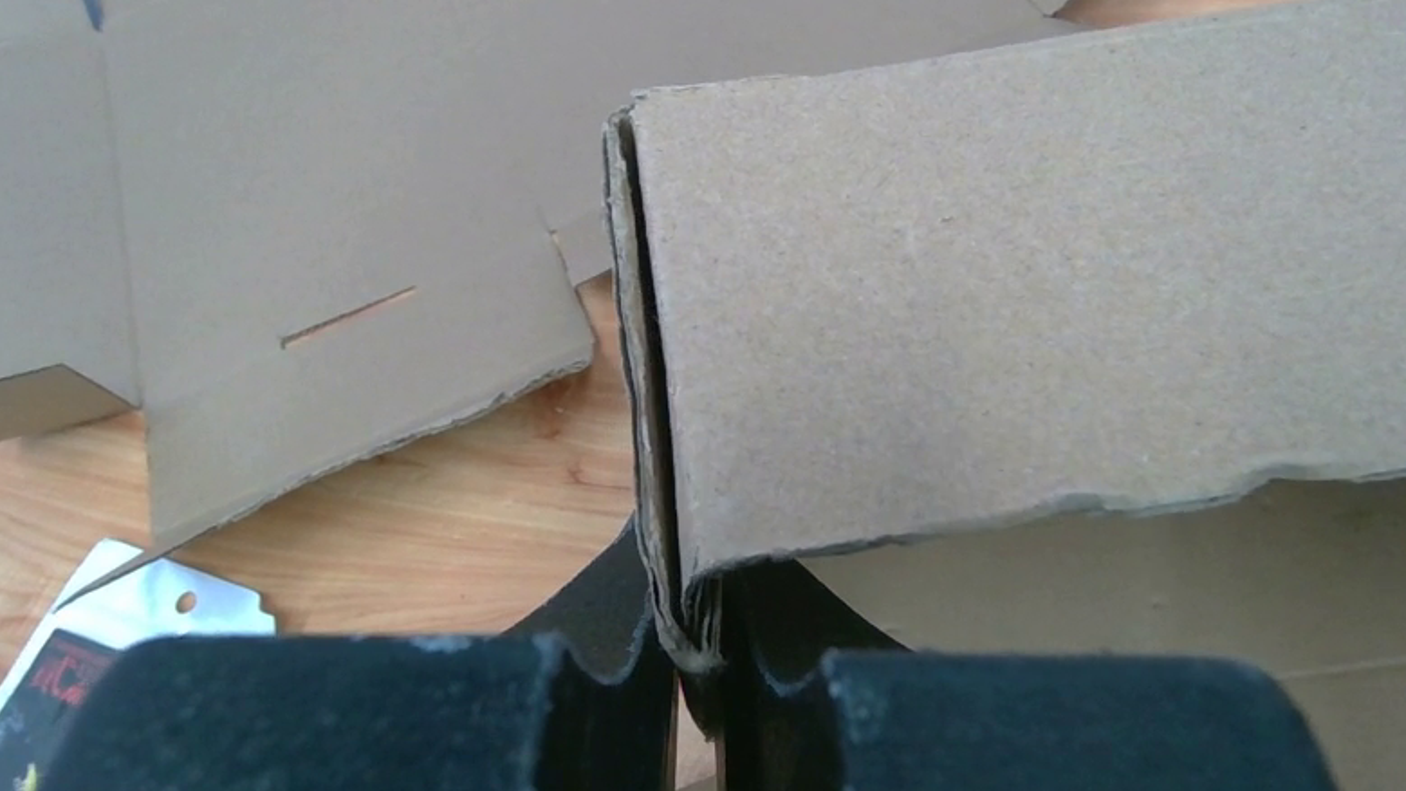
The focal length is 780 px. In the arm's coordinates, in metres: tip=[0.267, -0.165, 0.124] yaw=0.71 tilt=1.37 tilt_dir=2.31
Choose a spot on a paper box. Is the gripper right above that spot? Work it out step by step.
Paper box: pixel (1047, 268)
Where the gripper would land: (699, 492)
Gap right in the picture ≈ 0.047 m
Gap up in the picture ≈ 0.001 m
Picture right, in the arm's axes = (cos(yaw), sin(yaw)) = (cos(0.71), sin(0.71)) = (0.758, 0.652)
Picture up, in the arm's axes = (-sin(yaw), cos(yaw)) = (-0.652, 0.758)
Move = gap right × picture right + gap up × picture up = 0.047 × (0.758, 0.652) + 0.001 × (-0.652, 0.758) = (0.035, 0.031) m
Goal = tip + move = (0.267, -0.165) + (0.035, 0.031) = (0.302, -0.134) m
Length of the move = √(0.035² + 0.031²) = 0.047 m
Lined up (within 0.02 m)? 0.047 ≥ 0.02, so no
